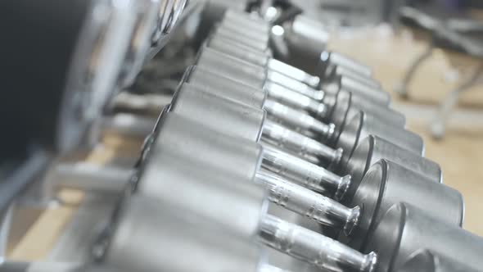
> is the chrome dumbbell at pixel [372, 194] more distant from the lens than the dumbbell head at pixel [205, 174]
Answer yes or no.
Yes.
> What is the Euclidean distance between the dumbbell head at pixel [205, 174] and the dumbbell end cap at pixel [352, 220], in cm?
21.9 cm.
> Camera-to-dumbbell handle at pixel [309, 202] range, in cm?
79.7 cm.
> If I'm looking through this camera, how far away is the point at [13, 188], in cm?
58.4 cm.
> Please tell me the depth of the dumbbell end cap at pixel [352, 220] as seen from the camera. [cm]
79.6 cm.
> Please estimate how far the chrome dumbbell at pixel [372, 194] lies from the dumbbell handle at pixel [309, 202]. [cm]
7.3 cm.
> Which one is more in the foreground, the point at [329, 129] or the point at [92, 26]?
The point at [92, 26].
